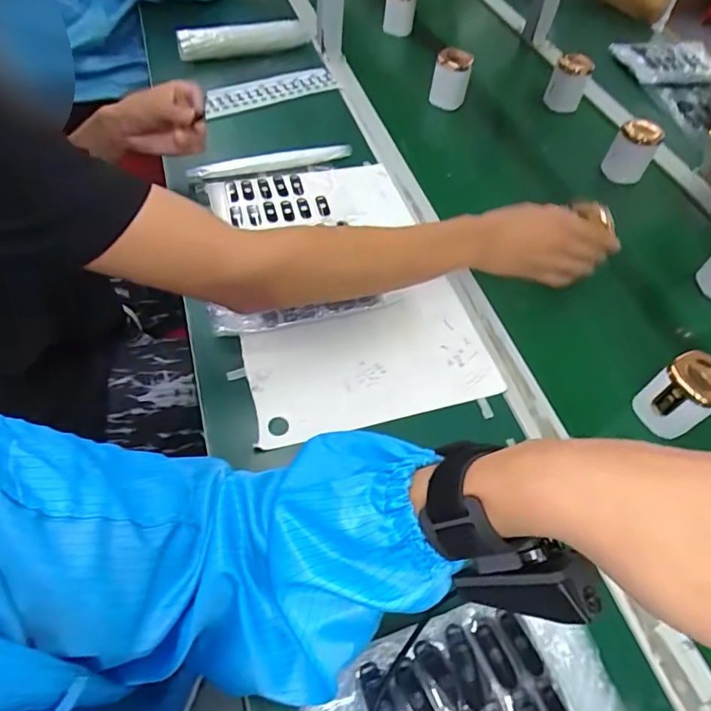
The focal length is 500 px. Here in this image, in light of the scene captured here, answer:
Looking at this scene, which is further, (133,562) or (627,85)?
(627,85)

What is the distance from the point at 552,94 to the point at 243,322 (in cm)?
69.5

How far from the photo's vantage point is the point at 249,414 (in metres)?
0.523

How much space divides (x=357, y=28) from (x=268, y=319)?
68.9 cm

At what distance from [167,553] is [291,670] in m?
0.105

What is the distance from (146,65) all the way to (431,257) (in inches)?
37.54

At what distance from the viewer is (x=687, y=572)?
17.3 cm

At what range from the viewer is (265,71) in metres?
0.900

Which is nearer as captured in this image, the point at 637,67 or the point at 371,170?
the point at 371,170

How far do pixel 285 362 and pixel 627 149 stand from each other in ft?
1.927

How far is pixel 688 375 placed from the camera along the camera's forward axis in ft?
1.531

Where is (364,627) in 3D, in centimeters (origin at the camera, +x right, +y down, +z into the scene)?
(0.5, 15.4, 28.5)

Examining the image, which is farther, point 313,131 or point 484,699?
point 313,131

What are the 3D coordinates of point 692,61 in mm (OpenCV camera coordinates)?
(647, -564, 963)

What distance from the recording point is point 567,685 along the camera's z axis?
0.344 m

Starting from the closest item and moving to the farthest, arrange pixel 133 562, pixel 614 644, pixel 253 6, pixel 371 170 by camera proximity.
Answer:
pixel 133 562
pixel 614 644
pixel 371 170
pixel 253 6

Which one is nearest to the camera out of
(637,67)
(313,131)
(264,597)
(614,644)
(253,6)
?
(264,597)

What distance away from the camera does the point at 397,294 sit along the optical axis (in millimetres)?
557

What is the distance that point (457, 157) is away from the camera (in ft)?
3.168

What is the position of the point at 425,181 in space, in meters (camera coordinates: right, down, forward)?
(0.140, -0.348, 1.004)

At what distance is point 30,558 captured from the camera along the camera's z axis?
0.730 ft

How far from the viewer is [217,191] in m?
0.686

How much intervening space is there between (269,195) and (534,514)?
57.9 cm
